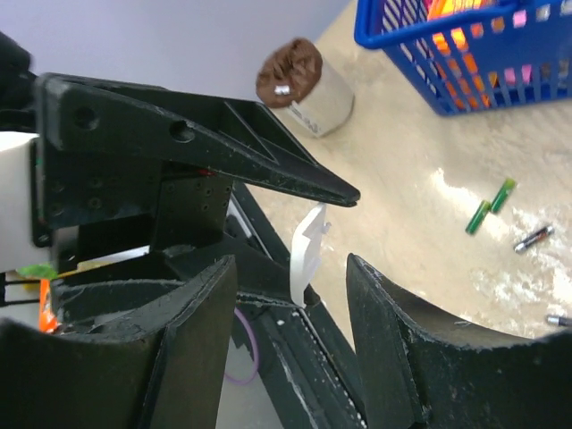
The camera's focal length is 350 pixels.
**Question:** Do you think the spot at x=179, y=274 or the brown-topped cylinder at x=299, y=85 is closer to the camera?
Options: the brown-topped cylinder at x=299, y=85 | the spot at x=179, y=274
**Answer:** the spot at x=179, y=274

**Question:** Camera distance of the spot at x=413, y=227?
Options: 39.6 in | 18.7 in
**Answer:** 18.7 in

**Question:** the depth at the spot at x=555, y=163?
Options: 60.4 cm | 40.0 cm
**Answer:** 40.0 cm

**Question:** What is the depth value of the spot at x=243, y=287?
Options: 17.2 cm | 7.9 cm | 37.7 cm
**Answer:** 17.2 cm

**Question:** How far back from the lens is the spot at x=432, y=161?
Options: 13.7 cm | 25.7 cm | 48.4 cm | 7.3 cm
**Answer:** 48.4 cm

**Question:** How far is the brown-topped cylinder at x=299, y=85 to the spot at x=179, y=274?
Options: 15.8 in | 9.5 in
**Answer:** 15.8 in

